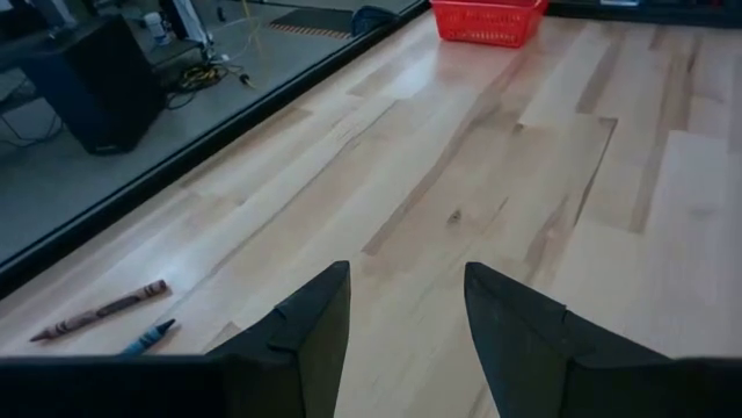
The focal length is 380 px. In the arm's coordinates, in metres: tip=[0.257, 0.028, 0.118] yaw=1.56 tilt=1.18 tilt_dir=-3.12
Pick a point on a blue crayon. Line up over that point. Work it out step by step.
Blue crayon: pixel (155, 332)
Where the gripper would land: below the picture
Offset right in the picture ≈ -0.170 m
Offset up in the picture ≈ 0.063 m
Picture right, in the arm's axes = (cos(yaw), sin(yaw)) = (cos(1.56), sin(1.56)) = (0.011, 1.000)
Picture up, in the arm's axes = (-sin(yaw), cos(yaw)) = (-1.000, 0.011)
Move = offset right × picture right + offset up × picture up = -0.170 × (0.011, 1.000) + 0.063 × (-1.000, 0.011) = (-0.065, -0.169) m
Goal = tip + move = (0.257, 0.028) + (-0.065, -0.169) = (0.192, -0.141) m
Distance to move = √((-0.065)² + (-0.169)²) = 0.181 m
Lined up before moving (within 0.02 m)? 0.181 ≥ 0.02, so no
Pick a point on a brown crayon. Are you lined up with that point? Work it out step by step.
Brown crayon: pixel (155, 288)
Where the gripper would land: below the picture
Offset right in the picture ≈ -0.186 m
Offset up in the picture ≈ 0.100 m
Picture right, in the arm's axes = (cos(yaw), sin(yaw)) = (cos(1.56), sin(1.56)) = (0.011, 1.000)
Picture up, in the arm's axes = (-sin(yaw), cos(yaw)) = (-1.000, 0.011)
Move = offset right × picture right + offset up × picture up = -0.186 × (0.011, 1.000) + 0.100 × (-1.000, 0.011) = (-0.102, -0.185) m
Goal = tip + move = (0.257, 0.028) + (-0.102, -0.185) = (0.155, -0.157) m
Distance to move = √((-0.102)² + (-0.185)²) = 0.211 m
Lined up (within 0.02 m)? 0.211 ≥ 0.02, so no
